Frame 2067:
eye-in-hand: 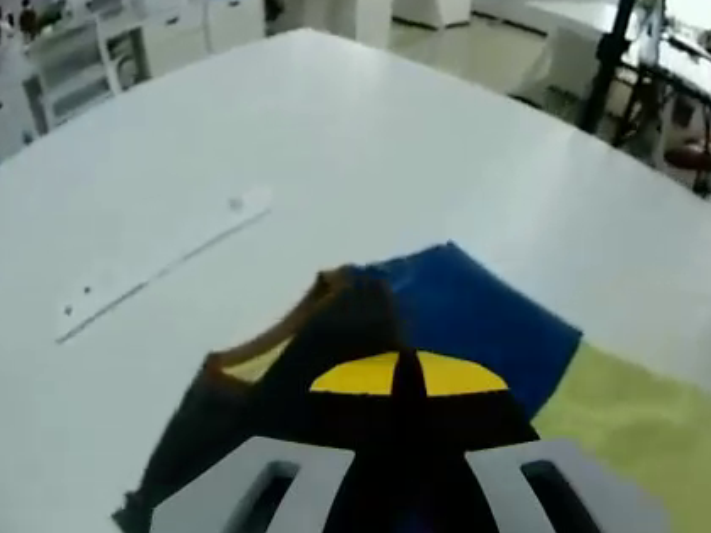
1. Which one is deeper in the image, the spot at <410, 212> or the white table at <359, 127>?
The white table at <359, 127>
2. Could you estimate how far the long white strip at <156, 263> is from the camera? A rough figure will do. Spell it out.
Three hundred thirty millimetres
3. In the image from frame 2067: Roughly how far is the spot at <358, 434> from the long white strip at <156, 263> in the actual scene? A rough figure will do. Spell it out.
Three hundred twenty-eight millimetres
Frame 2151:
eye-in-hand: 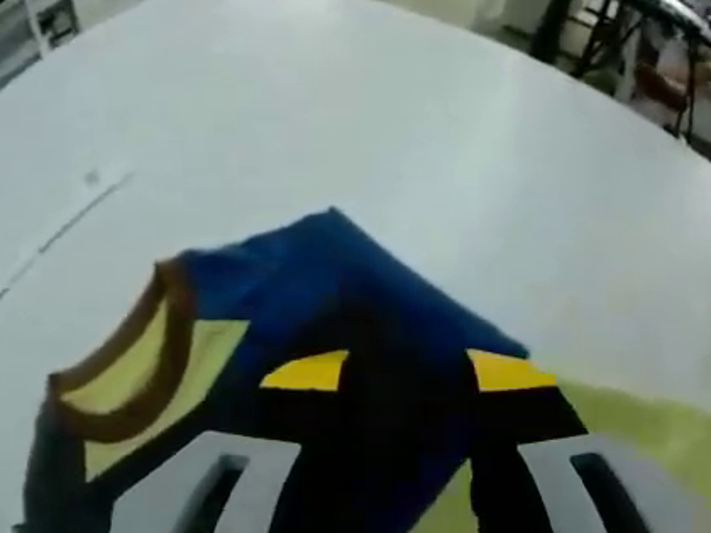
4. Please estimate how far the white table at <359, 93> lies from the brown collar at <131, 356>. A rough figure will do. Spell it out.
Two hundred eighty-eight millimetres
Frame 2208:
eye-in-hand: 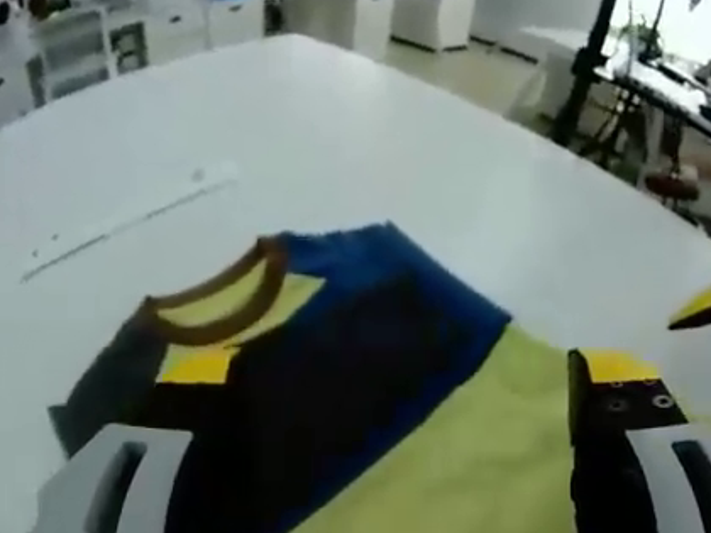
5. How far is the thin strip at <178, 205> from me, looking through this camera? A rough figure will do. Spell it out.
Three hundred fifty-three millimetres
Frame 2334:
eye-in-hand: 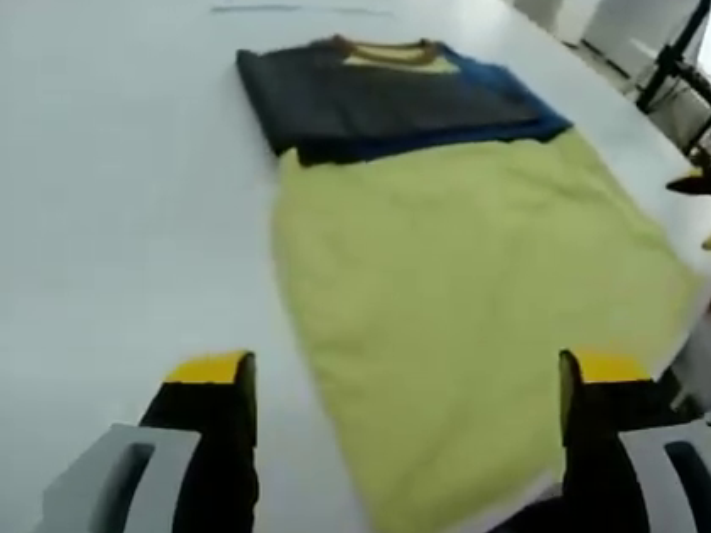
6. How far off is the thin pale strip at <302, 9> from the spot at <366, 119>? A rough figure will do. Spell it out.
Two hundred eighty-four millimetres
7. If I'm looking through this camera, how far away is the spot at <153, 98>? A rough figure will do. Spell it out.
Two hundred forty-nine millimetres
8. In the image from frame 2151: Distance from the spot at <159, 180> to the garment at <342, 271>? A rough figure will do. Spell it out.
One hundred seventy-three millimetres
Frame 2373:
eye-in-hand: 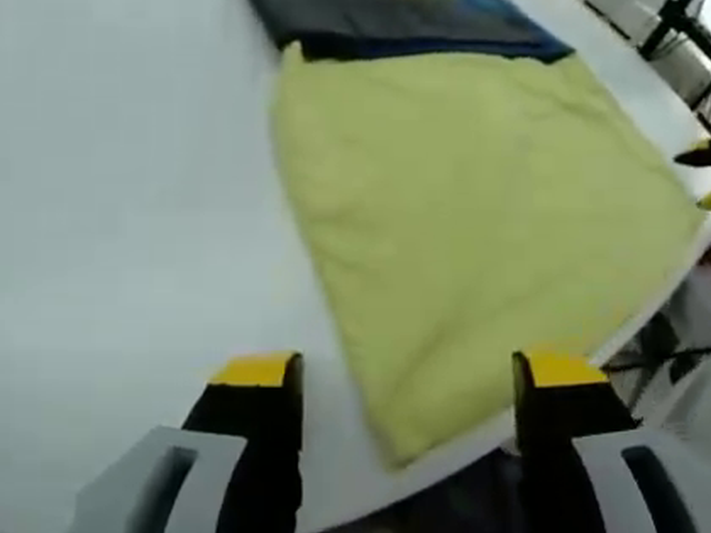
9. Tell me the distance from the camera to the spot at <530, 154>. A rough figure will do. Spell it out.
Two hundred thirteen millimetres
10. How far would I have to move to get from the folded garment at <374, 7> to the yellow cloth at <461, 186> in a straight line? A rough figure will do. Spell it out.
One hundred ninety-seven millimetres
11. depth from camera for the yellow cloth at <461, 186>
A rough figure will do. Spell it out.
One hundred eighty-seven millimetres
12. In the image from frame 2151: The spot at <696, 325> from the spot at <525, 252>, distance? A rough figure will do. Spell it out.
One hundred fifty-eight millimetres
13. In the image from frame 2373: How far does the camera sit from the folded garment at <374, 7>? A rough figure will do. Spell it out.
Two hundred fifty-four millimetres
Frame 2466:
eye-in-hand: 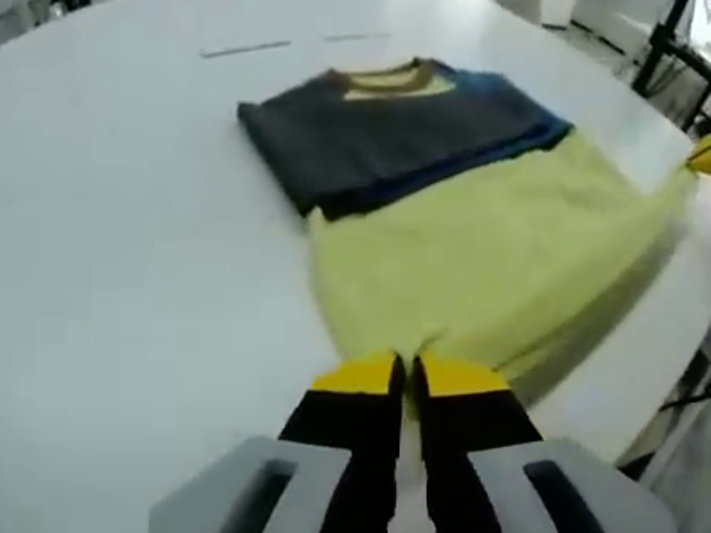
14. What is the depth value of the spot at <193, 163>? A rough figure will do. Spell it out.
Two hundred seventy-eight millimetres
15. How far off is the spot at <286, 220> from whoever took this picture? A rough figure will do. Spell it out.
Two hundred fifty-two millimetres
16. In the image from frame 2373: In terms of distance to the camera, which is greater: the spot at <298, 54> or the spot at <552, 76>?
The spot at <552, 76>
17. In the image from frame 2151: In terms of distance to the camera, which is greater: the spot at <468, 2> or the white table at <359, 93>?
The spot at <468, 2>
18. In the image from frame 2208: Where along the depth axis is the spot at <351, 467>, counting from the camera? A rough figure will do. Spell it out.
One hundred ninety-five millimetres
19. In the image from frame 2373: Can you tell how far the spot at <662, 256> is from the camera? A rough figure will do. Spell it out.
Two hundred millimetres
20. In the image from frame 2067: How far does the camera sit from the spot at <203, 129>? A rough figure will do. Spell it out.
Four hundred ninety-three millimetres
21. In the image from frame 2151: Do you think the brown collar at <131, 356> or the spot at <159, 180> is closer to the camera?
The brown collar at <131, 356>
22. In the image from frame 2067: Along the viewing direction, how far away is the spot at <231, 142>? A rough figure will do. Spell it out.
Four hundred sixty-two millimetres
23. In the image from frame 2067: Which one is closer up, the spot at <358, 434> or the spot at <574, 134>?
The spot at <358, 434>
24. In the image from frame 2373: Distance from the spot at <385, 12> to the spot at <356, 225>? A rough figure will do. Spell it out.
Two hundred sixteen millimetres
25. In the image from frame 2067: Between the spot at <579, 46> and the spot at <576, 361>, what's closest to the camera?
The spot at <576, 361>
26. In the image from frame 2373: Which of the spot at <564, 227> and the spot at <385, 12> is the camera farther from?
The spot at <385, 12>
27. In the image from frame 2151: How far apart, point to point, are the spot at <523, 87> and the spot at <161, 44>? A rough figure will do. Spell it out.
Four hundred ninety-five millimetres
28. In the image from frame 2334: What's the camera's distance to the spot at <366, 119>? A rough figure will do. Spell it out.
Two hundred sixty-six millimetres
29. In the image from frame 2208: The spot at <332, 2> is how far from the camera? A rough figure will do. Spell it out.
Two thousand three hundred fifty-one millimetres
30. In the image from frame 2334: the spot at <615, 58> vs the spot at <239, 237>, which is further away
The spot at <615, 58>
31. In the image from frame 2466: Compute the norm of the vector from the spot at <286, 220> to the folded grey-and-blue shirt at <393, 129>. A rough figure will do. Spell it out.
One hundred thirty-seven millimetres
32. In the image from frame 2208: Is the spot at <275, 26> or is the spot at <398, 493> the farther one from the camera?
The spot at <275, 26>
